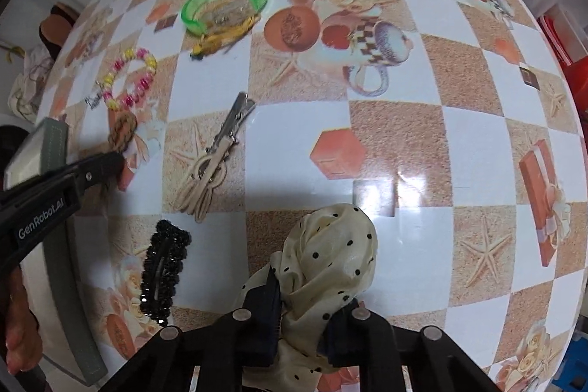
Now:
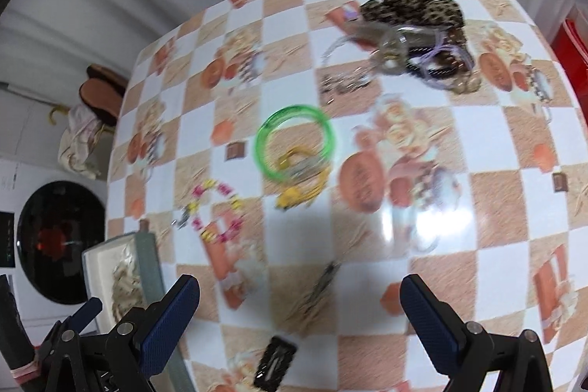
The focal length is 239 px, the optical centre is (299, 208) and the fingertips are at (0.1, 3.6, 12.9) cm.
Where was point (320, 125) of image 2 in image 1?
out of view
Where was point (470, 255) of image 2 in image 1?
[432, 109]
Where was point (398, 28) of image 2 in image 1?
out of view
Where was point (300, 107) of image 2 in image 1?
out of view
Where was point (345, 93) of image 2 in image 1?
out of view
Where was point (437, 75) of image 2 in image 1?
out of view
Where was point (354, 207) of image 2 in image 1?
[278, 48]
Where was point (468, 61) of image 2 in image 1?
out of view
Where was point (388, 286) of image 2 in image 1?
[320, 134]
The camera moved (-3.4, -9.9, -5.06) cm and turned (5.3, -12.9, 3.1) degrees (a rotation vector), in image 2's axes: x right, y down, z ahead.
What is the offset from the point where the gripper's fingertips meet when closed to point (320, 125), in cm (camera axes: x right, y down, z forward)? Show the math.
In image 1: out of view, so can't triangulate
Estimated depth ≈ 21.9 cm
Right of the camera ≈ 2.0 cm
Down from the camera ≈ -8.0 cm
Offset = (right, down, depth) − fingertips = (2.0, -8.0, 21.9) − (0.1, 3.6, 12.9) = (1.9, -11.6, 9.0) cm
Between the fingers? no
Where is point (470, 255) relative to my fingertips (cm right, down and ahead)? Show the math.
In image 1: (432, 109)
Lens distortion: too large to triangulate
Estimated depth ≈ 16.3 cm
Right of the camera ≈ 14.6 cm
Down from the camera ≈ 4.0 cm
Offset = (right, down, depth) − fingertips = (14.6, 4.0, 16.3) − (0.1, 3.6, 12.9) = (14.5, 0.4, 3.4) cm
Between the fingers? no
